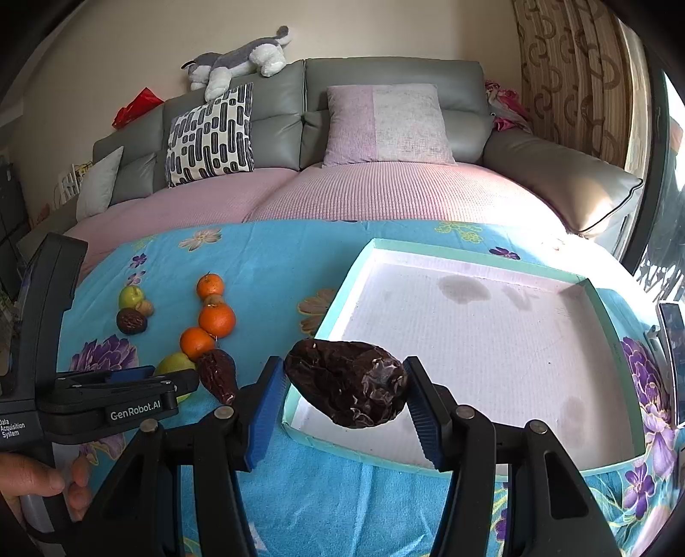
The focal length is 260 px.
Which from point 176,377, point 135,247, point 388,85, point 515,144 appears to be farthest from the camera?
point 388,85

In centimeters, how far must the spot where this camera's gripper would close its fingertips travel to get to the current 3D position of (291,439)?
8.2

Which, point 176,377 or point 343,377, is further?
point 176,377

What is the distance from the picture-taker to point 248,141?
2.653 ft

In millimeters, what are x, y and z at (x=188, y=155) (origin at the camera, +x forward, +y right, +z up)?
(748, -563, 514)

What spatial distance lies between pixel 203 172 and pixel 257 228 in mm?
607

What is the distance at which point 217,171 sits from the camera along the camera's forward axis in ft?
2.57

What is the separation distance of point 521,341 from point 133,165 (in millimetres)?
1665

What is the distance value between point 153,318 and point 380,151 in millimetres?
709

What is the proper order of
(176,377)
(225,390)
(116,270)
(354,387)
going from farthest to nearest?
(116,270), (225,390), (176,377), (354,387)

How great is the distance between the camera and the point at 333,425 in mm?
170

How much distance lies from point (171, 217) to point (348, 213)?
1.524 feet

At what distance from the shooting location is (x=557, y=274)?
9.33 inches

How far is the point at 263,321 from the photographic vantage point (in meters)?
0.26

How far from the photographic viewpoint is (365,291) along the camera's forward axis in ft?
0.91

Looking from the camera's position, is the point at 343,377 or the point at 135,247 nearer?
the point at 343,377

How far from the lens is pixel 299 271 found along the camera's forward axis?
31.9cm

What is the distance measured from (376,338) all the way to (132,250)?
52.2 cm

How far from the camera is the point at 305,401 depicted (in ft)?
0.59

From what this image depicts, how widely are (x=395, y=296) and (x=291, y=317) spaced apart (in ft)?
0.35

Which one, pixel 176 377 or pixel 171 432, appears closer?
pixel 171 432

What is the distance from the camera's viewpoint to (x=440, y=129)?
0.67 metres

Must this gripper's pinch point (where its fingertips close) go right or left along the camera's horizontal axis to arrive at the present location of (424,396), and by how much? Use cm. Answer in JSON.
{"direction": "right", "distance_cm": 2.8}

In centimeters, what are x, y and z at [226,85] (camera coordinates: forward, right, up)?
(79.2, -50.1, 91.7)

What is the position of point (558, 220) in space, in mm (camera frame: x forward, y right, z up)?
(429, 496, 171)

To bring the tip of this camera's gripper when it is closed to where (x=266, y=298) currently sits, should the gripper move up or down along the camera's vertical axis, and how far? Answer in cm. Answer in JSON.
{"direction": "up", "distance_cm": 3.2}

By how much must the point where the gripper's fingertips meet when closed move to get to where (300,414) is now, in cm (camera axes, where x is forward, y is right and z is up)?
(4.1, -3.0, -4.8)
